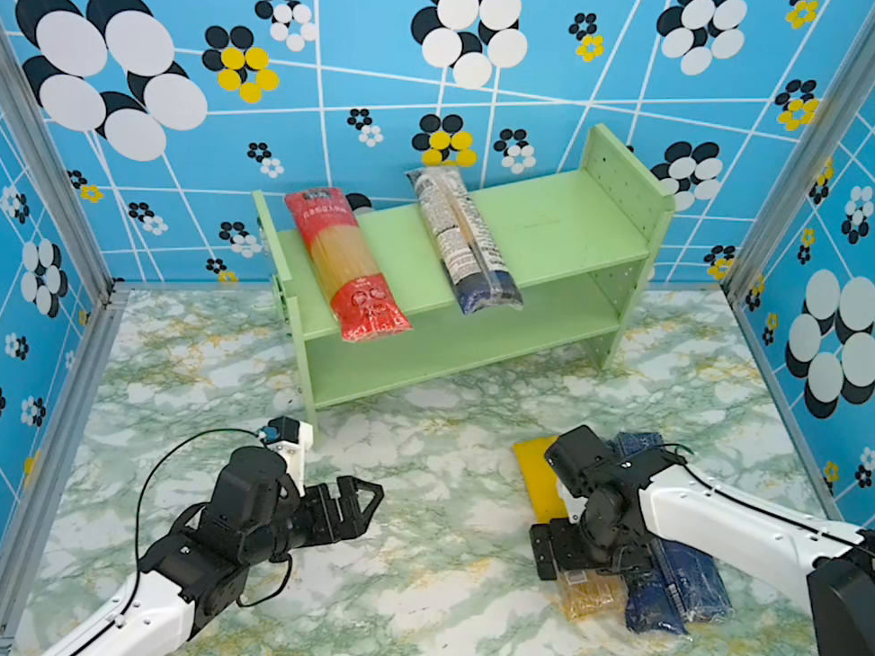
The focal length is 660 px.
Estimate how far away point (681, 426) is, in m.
1.035
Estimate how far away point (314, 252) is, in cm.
85.5
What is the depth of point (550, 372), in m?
1.102
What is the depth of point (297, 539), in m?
0.711
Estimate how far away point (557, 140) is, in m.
1.045
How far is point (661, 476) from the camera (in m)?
0.628
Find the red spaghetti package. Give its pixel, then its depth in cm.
(367, 304), 76.8 cm
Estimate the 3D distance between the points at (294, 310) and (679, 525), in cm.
44.9
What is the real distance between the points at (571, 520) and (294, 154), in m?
0.691
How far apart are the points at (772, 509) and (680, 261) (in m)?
0.781
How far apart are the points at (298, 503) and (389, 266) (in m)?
0.326
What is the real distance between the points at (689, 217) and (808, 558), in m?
0.785
